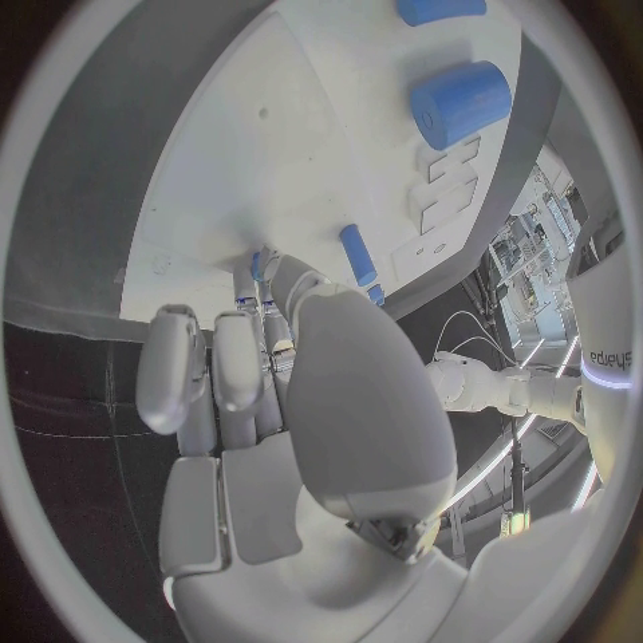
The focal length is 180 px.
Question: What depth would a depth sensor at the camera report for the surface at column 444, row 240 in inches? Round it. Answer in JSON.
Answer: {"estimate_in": 9}

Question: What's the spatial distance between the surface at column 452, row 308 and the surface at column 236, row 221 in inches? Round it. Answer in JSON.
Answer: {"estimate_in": 32}

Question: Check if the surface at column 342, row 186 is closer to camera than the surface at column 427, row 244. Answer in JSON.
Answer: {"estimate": true}

